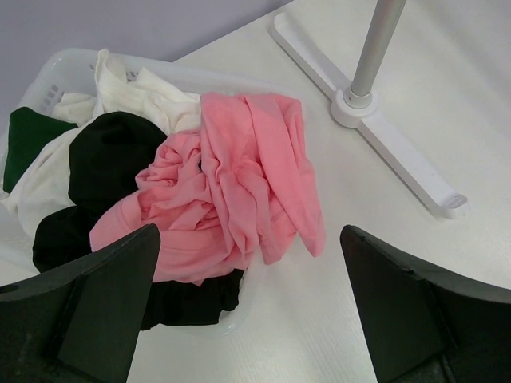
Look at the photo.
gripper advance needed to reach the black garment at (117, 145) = 14.0cm
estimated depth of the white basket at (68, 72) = 40.2cm
